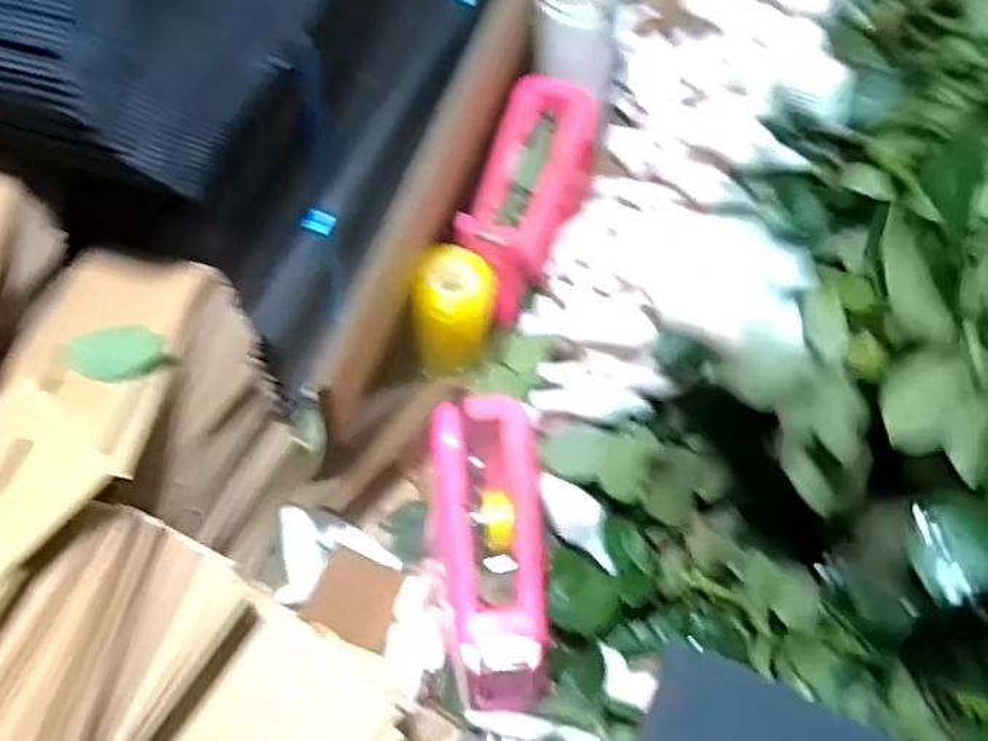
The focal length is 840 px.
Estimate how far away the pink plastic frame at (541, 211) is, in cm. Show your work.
Opposite edges: (594, 97), (494, 321)
Physical size ≈ 21.3 cm
Size in the image = √((594 - 494)² + (321 - 97)²) = 245 px
Depth = focal length × physical size / size in the image = 840 × 21.3 / 245 = 73.0 cm
